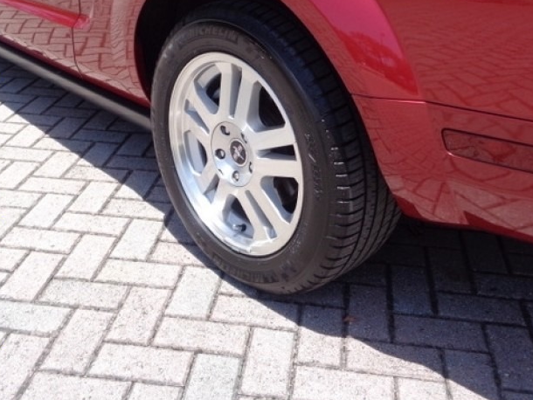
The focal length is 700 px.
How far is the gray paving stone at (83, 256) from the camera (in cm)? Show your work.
Endpoints: (58, 275), (114, 238)
Actual size ≈ 23.1 cm
Apparent size = √((114 − 58)² + (275 − 238)²) = 67 px
Depth = focal length × actual size / apparent size = 700 × 23.1 / 67 = 241.3 cm
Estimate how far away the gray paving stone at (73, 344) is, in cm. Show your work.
Endpoints: (95, 310), (61, 371)
Actual size ≈ 20.2 cm
Apparent size = √((95 − 61)² + (371 − 310)²) = 70 px
Depth = focal length × actual size / apparent size = 700 × 20.2 / 70 = 202.0 cm
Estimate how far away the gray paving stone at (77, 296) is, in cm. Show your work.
Endpoints: (45, 289), (123, 298)
Actual size ≈ 25.0 cm
Apparent size = √((123 − 45)² + (298 − 289)²) = 79 px
Depth = focal length × actual size / apparent size = 700 × 25.0 / 79 = 221.5 cm
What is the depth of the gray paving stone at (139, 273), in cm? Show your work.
Endpoints: (101, 269), (178, 277)
Actual size ≈ 25.7 cm
Apparent size = √((178 − 101)² + (277 − 269)²) = 77 px
Depth = focal length × actual size / apparent size = 700 × 25.7 / 77 = 233.6 cm
